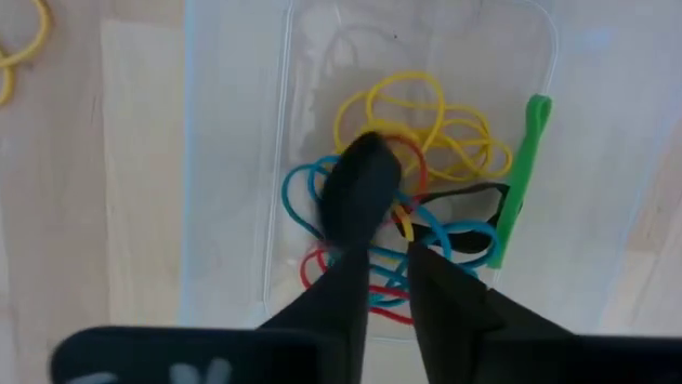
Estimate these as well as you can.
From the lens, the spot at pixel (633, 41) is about 154 mm away.
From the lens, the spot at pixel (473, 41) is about 149 mm away.
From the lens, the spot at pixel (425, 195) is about 154 mm away.
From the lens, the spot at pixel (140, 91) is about 154 mm away.
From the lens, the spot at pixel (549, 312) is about 185 mm away.
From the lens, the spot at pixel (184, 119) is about 158 mm away.
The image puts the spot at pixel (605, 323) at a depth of 187 mm.
